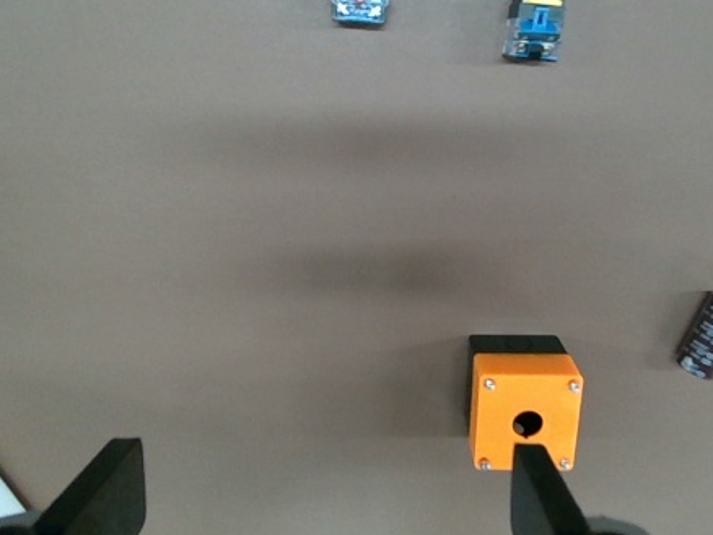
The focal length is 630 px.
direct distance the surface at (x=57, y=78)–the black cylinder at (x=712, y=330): 506 mm
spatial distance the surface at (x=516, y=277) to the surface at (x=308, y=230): 161 mm
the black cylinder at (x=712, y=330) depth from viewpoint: 460 mm
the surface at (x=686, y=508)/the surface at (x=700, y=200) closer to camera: the surface at (x=700, y=200)
